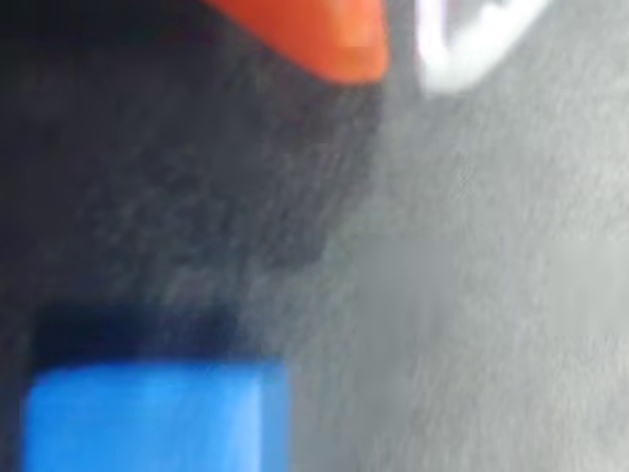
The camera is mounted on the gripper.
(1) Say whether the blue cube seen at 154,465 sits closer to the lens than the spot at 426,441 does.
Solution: yes
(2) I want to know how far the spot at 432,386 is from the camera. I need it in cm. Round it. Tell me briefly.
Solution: Roughly 15 cm.
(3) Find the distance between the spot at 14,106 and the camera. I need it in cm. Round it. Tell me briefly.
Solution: Estimated at 17 cm.
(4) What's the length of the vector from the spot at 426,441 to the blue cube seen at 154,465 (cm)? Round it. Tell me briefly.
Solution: About 5 cm, straight-line.
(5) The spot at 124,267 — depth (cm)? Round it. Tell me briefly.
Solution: About 16 cm from the camera.
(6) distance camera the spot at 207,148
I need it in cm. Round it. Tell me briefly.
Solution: The spot at 207,148 sits about 17 cm away.
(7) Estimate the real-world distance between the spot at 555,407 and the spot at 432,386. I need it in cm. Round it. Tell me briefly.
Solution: Roughly 2 cm in a straight line.
